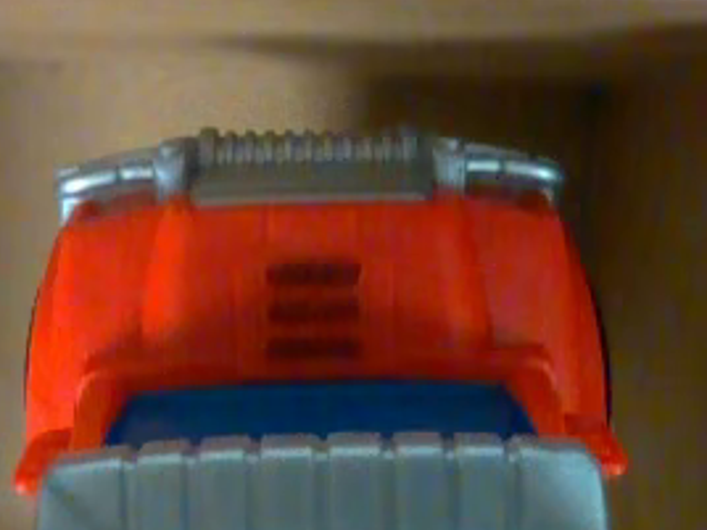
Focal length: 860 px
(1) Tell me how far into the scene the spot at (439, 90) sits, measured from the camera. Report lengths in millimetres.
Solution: 161
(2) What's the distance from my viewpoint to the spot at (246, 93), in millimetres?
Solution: 158
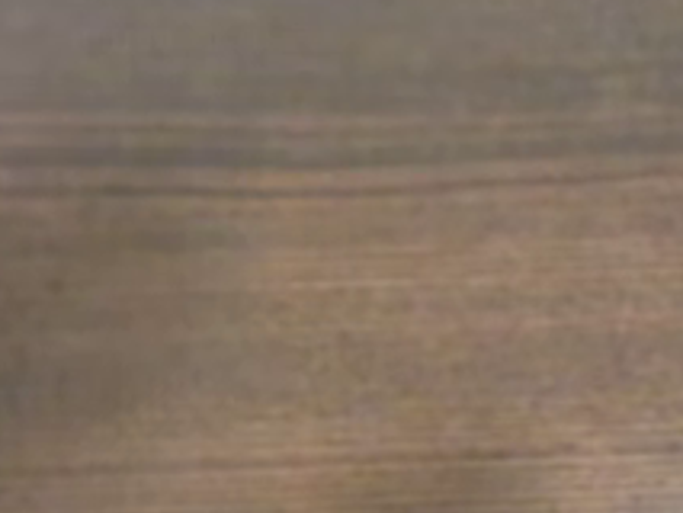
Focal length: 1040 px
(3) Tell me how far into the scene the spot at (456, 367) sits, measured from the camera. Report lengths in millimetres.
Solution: 228
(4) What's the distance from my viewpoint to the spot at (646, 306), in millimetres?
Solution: 233
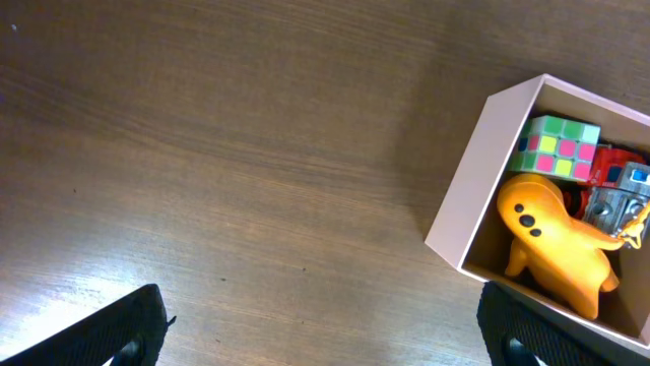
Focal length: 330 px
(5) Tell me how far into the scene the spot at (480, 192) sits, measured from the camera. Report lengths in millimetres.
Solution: 308
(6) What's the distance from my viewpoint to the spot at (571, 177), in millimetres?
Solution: 329
